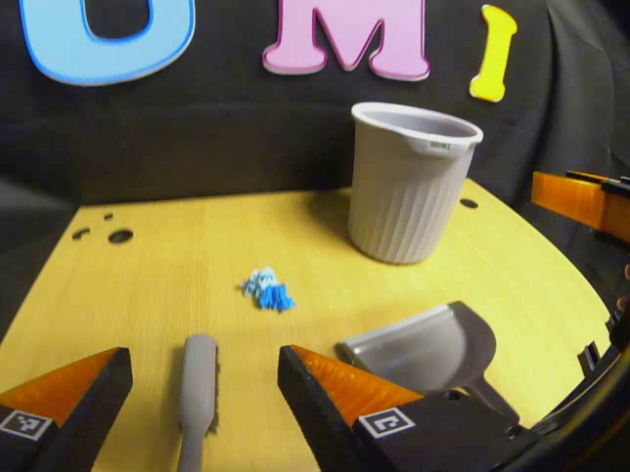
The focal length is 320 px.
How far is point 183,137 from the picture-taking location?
1.641 feet

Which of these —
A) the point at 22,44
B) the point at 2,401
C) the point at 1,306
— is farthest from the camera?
the point at 1,306

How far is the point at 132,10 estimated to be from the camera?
0.293 metres

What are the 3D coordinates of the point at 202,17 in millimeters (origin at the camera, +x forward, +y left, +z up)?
(353, 139, 388)

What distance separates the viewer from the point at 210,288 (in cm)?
45.5

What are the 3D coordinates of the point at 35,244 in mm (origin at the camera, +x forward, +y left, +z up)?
(547, 678, -44)

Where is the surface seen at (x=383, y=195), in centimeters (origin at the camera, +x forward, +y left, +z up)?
(47.1, -10.8, 6.5)

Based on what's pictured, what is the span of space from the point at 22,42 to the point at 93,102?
19.3cm

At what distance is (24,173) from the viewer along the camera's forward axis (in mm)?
410

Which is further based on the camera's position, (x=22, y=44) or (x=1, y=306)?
(x=1, y=306)

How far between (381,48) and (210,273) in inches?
21.63

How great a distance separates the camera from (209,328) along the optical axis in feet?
1.281

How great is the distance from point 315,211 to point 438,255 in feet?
0.936

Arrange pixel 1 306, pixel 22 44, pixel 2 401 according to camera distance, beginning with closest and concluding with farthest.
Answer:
pixel 2 401
pixel 22 44
pixel 1 306

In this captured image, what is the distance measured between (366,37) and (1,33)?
2.128 ft

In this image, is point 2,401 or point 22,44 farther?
point 22,44

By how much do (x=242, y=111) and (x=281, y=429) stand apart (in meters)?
0.547

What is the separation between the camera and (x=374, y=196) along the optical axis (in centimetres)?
48.4

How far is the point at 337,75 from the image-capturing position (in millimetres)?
502

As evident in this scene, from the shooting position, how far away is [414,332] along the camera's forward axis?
0.419 meters

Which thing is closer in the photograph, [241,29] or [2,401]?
[2,401]

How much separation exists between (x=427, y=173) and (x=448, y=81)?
35.9cm

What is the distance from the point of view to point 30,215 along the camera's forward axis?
48.7cm
